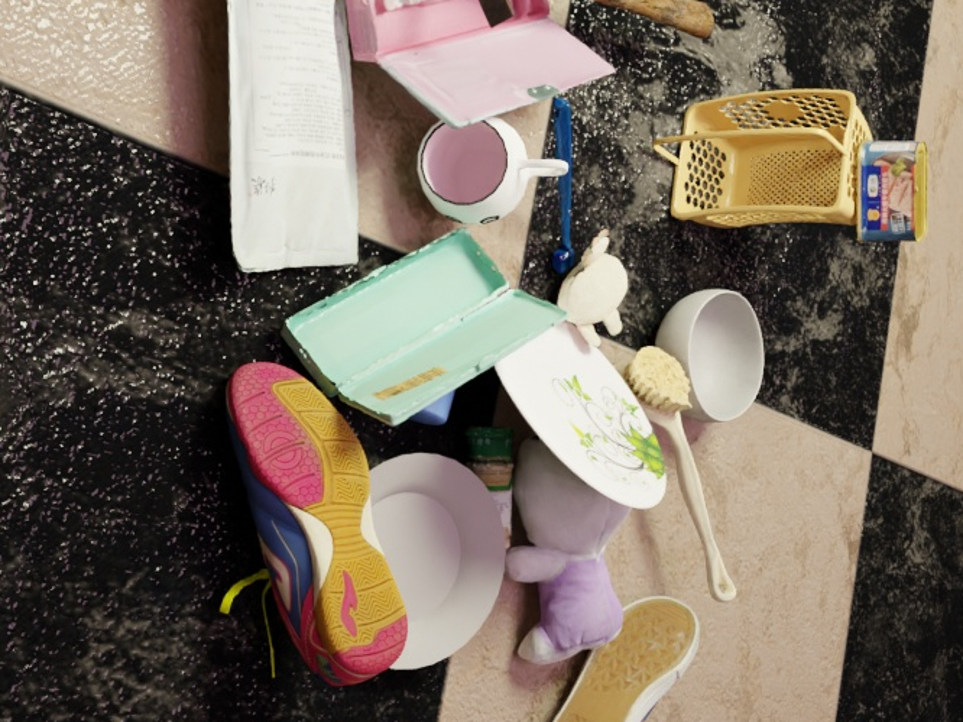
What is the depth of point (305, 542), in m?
0.92
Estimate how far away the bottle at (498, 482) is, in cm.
113.3
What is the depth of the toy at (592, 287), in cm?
122.1
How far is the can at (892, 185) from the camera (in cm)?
128.6
